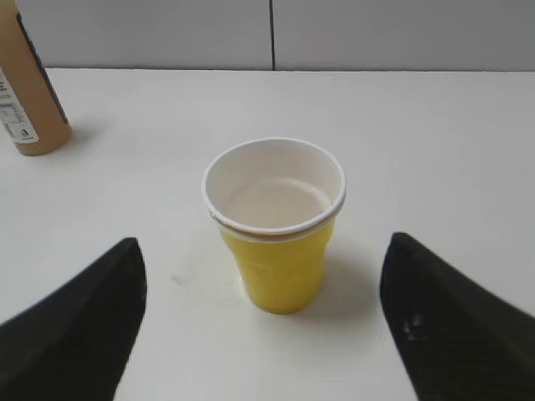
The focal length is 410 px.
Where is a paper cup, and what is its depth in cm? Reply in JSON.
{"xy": [273, 191], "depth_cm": 23.8}
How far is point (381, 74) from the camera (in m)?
0.438
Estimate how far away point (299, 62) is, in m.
0.458
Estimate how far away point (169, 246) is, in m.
0.279
